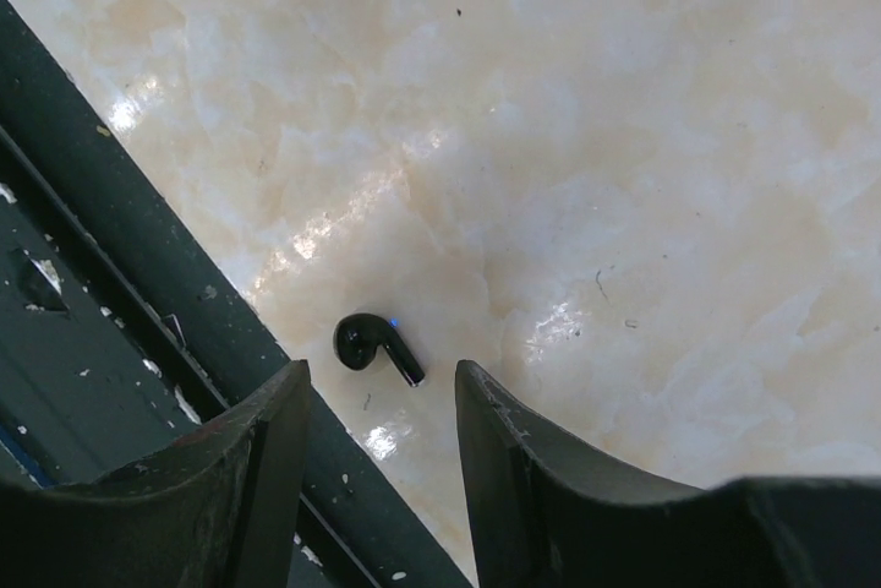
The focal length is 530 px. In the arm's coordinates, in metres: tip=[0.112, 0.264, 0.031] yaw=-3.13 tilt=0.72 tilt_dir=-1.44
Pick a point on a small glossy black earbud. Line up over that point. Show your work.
Small glossy black earbud: at (365, 331)
Going straight down, the gripper lands at: (389, 354)
Error right in the image ≈ -0.008 m
Error up in the image ≈ 0.008 m
Image right, in the arm's axes = (cos(yaw), sin(yaw)) = (cos(-3.13), sin(-3.13)) = (-1.000, -0.012)
Image up, in the arm's axes = (-sin(yaw), cos(yaw)) = (0.012, -1.000)
Move = error right × image right + error up × image up = -0.008 × (-1.000, -0.012) + 0.008 × (0.012, -1.000) = (0.008, -0.008) m
Goal = tip + move = (0.112, 0.264) + (0.008, -0.008) = (0.120, 0.256) m
Length of the move = √(0.008² + (-0.008)²) = 0.011 m
Lined up already (within 0.02 m)? 0.011 < 0.02, so yes
